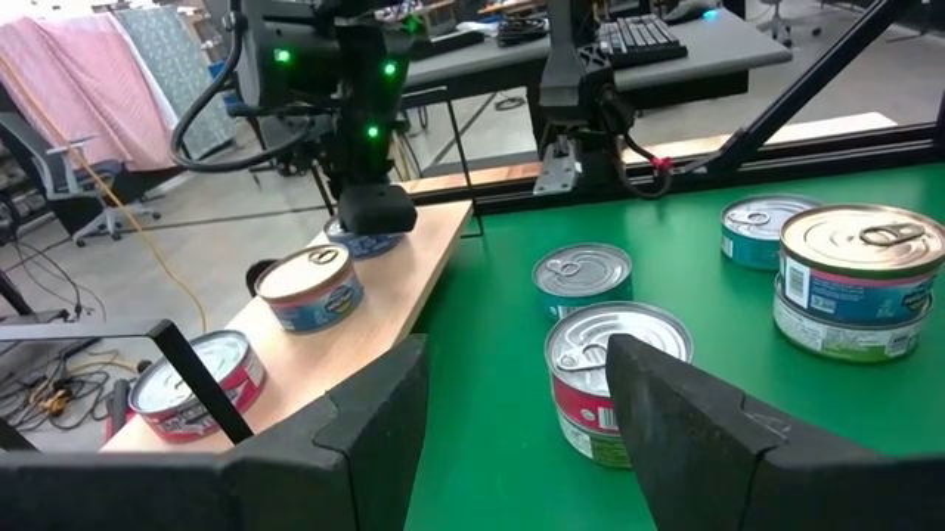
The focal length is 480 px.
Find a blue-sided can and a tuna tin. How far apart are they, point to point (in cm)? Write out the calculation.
Blue-sided can: pixel (756, 216), depth ≈ 42.8 cm
Tuna tin: pixel (310, 288), depth ≈ 39.0 cm
Gap in the image plane ≈ 39.3 cm
Depth gap = 42.8 - 39.0 = 3.8 cm
Total distance = √(gap in the image plane² + depth gap²) = √(39.3² + 3.8²) = 39.5 cm
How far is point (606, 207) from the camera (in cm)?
57.7
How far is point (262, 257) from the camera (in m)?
2.86
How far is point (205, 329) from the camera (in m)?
2.25
